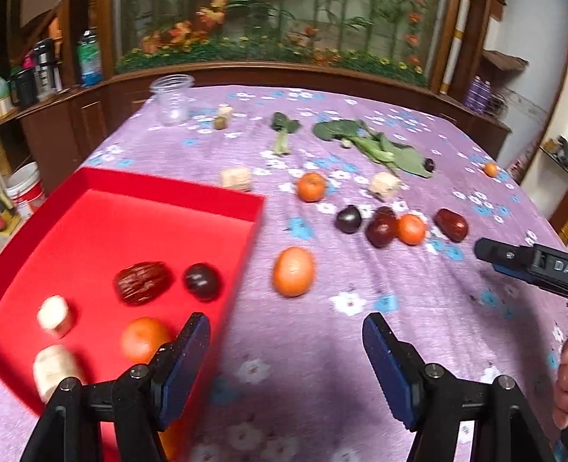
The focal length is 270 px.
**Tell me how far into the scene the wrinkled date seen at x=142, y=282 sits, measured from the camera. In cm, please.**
17 centimetres

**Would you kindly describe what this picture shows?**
Black gripper fingers reach over a table with a purple floral cloth, where small orange, dark and pale items lie both in a red tray and on the cloth, with leafy greens further back and part of another black device at the right.

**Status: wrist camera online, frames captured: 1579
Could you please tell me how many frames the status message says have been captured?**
1579 frames

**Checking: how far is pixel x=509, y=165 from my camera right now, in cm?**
114 centimetres

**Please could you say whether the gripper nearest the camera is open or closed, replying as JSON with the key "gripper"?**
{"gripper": "open"}

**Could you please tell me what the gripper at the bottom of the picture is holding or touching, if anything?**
The gripper does not appear to be holding anything.

